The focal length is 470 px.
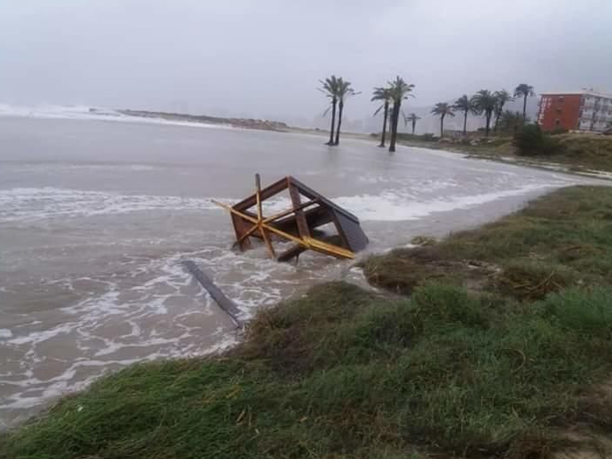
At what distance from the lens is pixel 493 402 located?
3.68 meters

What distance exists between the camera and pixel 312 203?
9600 mm

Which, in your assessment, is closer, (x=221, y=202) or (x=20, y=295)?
(x=20, y=295)

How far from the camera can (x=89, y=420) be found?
3.28 metres

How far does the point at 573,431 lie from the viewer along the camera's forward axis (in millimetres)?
3423

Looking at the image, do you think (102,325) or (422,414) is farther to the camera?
(102,325)

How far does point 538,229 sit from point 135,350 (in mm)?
9386

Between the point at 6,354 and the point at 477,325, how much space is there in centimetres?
519

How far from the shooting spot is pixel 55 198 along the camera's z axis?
1370 cm

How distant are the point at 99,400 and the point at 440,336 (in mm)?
3181

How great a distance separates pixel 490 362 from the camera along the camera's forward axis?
4.27 meters

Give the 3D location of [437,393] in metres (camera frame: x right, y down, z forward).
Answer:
(1.04, 1.30, 3.73)

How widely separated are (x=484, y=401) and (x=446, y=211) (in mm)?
13765

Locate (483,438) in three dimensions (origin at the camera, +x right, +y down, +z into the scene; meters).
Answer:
(1.22, 1.44, 3.25)

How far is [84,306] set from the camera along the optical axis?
6.62 meters

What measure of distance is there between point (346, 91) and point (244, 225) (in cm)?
7002

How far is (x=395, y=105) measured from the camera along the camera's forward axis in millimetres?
71204

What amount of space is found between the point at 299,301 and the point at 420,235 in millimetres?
6942

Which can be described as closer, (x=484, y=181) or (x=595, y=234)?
(x=595, y=234)

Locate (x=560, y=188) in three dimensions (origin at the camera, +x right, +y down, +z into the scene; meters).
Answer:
(13.54, -2.20, 25.09)

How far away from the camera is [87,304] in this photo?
669 centimetres

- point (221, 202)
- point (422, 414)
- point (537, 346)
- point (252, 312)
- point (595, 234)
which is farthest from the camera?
point (221, 202)

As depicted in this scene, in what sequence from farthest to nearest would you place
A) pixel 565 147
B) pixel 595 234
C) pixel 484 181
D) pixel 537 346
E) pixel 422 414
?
pixel 565 147 → pixel 484 181 → pixel 595 234 → pixel 537 346 → pixel 422 414
